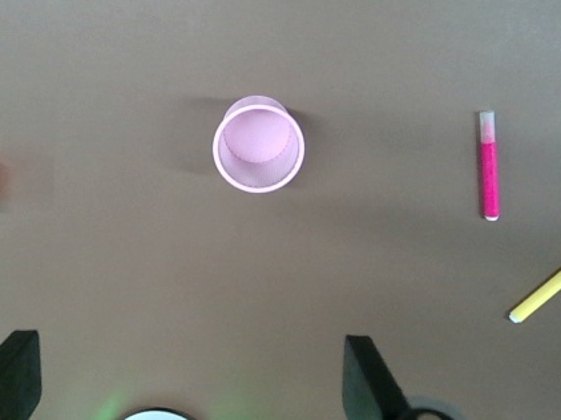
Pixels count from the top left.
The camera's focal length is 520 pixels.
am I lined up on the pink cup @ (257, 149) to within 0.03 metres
nope
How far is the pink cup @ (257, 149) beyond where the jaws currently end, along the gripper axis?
0.442 metres
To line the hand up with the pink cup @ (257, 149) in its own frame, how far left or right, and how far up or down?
right by 0.048 metres, up by 0.050 metres
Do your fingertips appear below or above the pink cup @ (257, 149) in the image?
below
